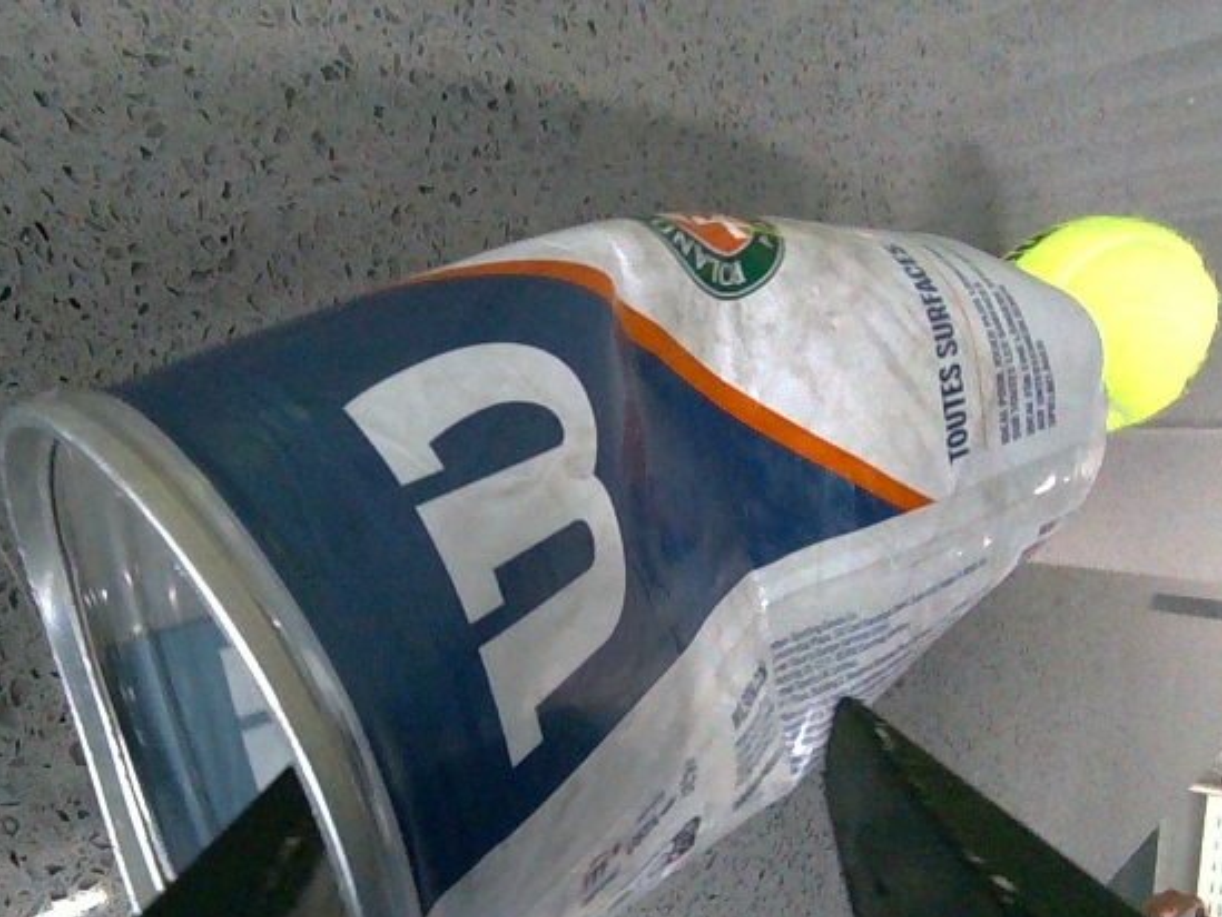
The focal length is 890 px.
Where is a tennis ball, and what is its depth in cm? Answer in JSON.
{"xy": [1147, 288], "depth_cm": 25.5}
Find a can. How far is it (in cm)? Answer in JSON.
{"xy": [524, 546], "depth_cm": 8.4}
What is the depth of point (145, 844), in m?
0.122
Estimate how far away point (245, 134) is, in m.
0.126
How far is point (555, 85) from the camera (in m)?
0.168
